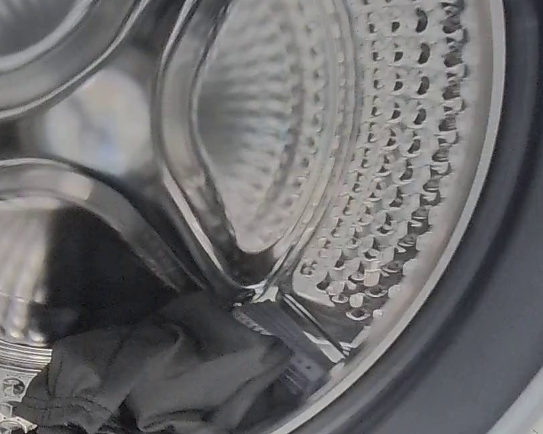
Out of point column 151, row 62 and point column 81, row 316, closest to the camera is point column 151, row 62.
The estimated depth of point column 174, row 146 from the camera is 301 millimeters.
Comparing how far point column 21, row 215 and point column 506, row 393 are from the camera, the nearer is point column 506, row 393.
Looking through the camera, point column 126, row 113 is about 267 millimeters away.
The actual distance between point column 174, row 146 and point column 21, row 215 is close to 144 millimeters.
